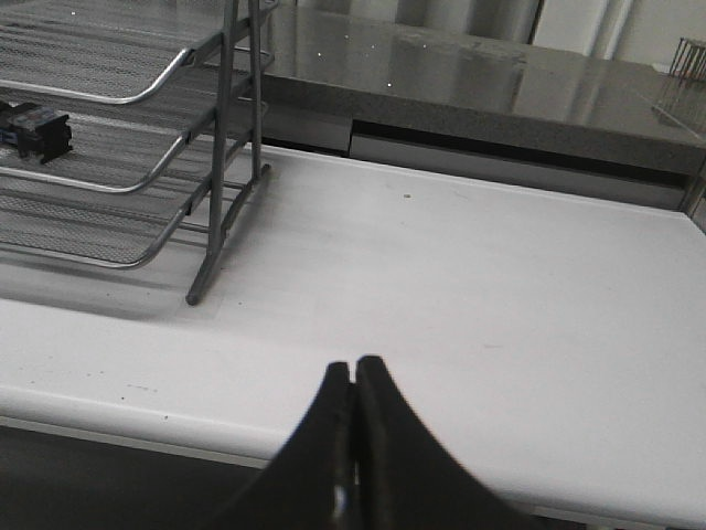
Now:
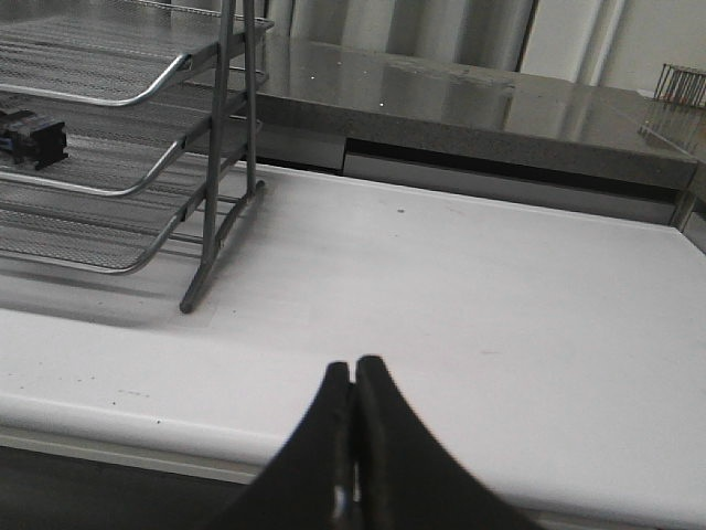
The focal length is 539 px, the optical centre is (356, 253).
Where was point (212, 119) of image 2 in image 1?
[216, 111]
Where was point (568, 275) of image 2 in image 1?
[574, 264]
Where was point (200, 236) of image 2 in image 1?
[206, 226]
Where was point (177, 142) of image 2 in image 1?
[181, 138]
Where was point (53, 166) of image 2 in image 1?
[58, 159]
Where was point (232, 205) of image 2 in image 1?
[238, 192]
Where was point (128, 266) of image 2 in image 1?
[135, 261]
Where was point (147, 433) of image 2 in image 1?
[155, 428]
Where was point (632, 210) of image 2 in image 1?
[641, 194]
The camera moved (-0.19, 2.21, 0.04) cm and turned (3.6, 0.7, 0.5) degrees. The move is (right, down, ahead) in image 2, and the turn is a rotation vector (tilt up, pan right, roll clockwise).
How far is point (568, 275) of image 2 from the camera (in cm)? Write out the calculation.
Same point in image 1: (574, 264)
Lens distortion: small
With the camera's turn undone = (574, 264) rotated by (-3.6, -0.7, -0.5) degrees = (567, 296)
Shift in y = 296 − 275 = 21 px
Pixels from centre = 296 − 253 = 43 px
Depth = (focal length × move down − pixels from centre × move ahead) / shift = (539 × 2.21 − 43 × 0.04) / 21 = (1191.19 − 1.72) / 21 = 1189.47 / 21 = 56.6 cm
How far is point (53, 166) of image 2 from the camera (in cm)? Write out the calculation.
Same point in image 1: (58, 159)
Lens distortion: small
With the camera's turn undone = (58, 159) rotated by (-3.6, -0.7, -0.5) degrees = (51, 196)
Shift in y = 196 − 166 = 30 px
Pixels from centre = 196 − 253 = -57 px
Depth = (focal length × move down − pixels from centre × move ahead) / shift = (539 × 2.21 − (-57) × 0.04) / 30 = (1191.19 − (-2.28)) / 30 = 1193.47 / 30 = 39.8 cm
